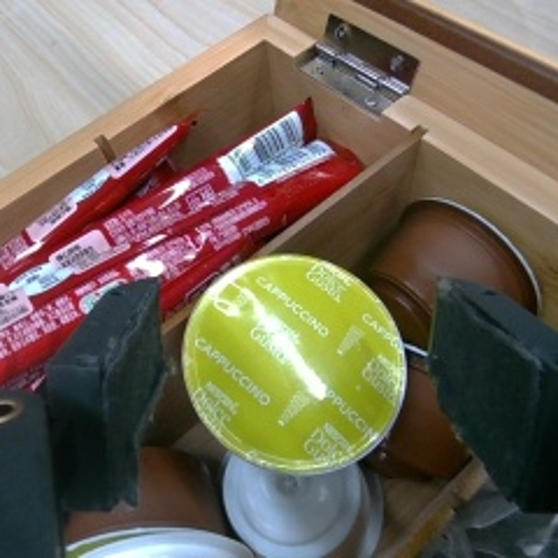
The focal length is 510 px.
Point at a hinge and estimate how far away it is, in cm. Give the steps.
Position in the image: (356, 63)
Edge pixels: (347, 95), (376, 39)
Apparent size = √((376 − 347)² + (95 − 39)²) = 63 px
Physical size ≈ 1.9 cm
Distance from the camera = focal length × physical size ÷ apparent size = 510 × 1.9 ÷ 63 = 15.4 cm
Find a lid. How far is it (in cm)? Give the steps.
Position in the image: (291, 352)
Edge pixels: (184, 365), (405, 365)
Apparent size = 405 − 184 = 221 px
Physical size ≈ 5.3 cm
Distance from the camera = focal length × physical size ÷ apparent size = 510 × 5.3 ÷ 221 = 12.2 cm
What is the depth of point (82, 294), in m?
0.129
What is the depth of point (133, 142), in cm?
16.6
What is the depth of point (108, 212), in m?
0.152
